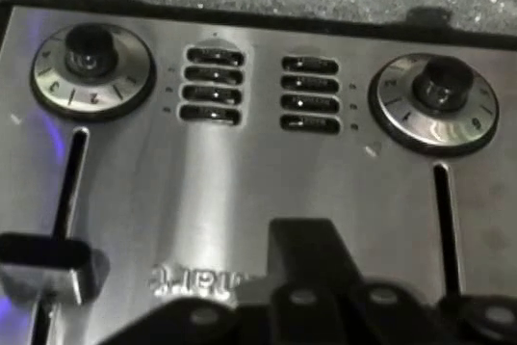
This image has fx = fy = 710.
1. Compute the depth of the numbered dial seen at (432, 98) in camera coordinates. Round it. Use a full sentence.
The numbered dial seen at (432, 98) sits 0.29 m from the camera.
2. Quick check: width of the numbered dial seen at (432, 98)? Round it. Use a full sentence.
The numbered dial seen at (432, 98) is roughly 0.05 m across.
